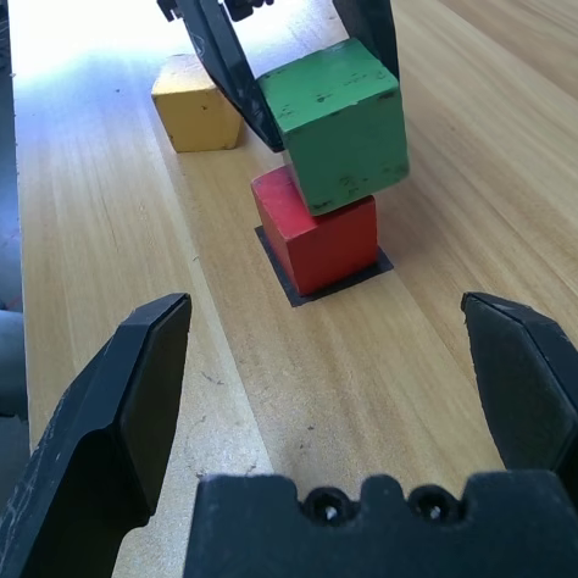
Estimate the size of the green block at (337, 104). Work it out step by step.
Real span ≈ 5.6 cm
Edges: (317, 51), (370, 192)
Span in the image = √((370 - 317)² + (192 - 51)²) = 151 px
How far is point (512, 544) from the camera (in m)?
0.053
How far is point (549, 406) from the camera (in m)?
0.082
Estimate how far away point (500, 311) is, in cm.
10.2
